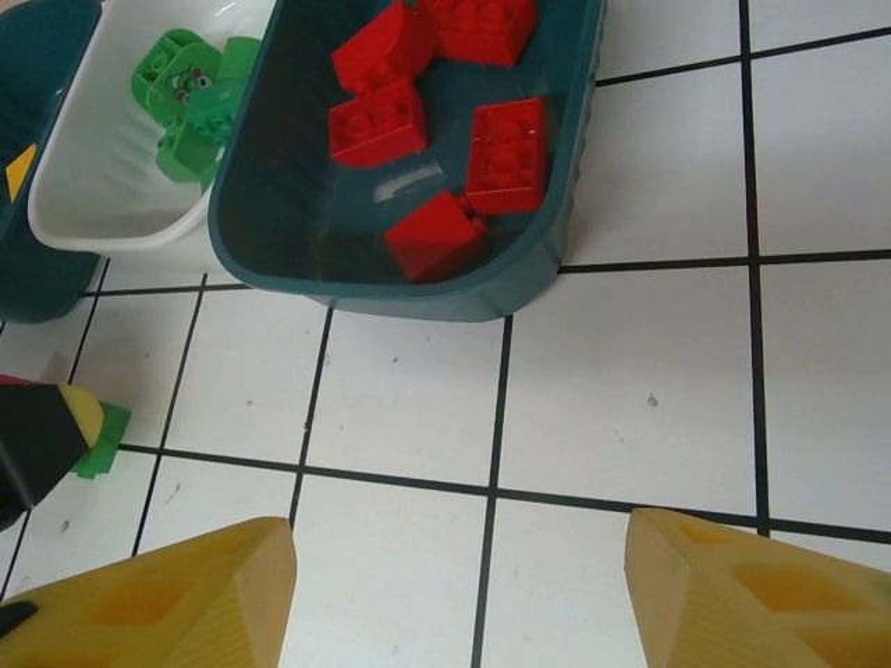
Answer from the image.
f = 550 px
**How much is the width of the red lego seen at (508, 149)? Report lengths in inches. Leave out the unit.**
1.4

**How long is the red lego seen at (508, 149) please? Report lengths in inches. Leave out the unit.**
2.0

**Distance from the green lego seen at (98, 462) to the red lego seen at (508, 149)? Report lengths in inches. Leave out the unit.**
11.3

